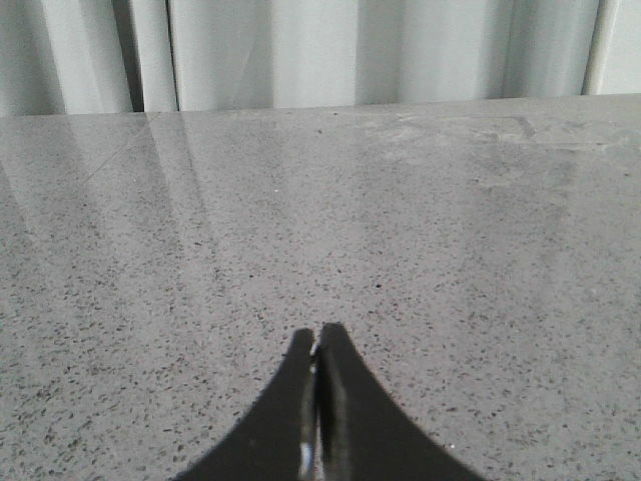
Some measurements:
Depth estimate for the surface at <526, 273>, please. Answer in inches. 11.2
depth from camera for the surface at <459, 107>
Answer in inches. 24.3
Say which is nearer to the lens: the surface at <561, 181> or the surface at <470, 371>. surface at <470, 371>
depth from camera for the surface at <588, 331>
Answer in inches. 9.4
Checking: how far is the surface at <459, 107> from the surface at <588, 331>? Answer in inches. 17.0
What is the Euclidean distance between the surface at <470, 371> and the surface at <561, 181>? Answer in inches. 9.7
is the surface at <487, 288> further away than 26 inches from cam no
Estimate the distance between the camera and the surface at <377, 410>. Answer in inches. 3.1
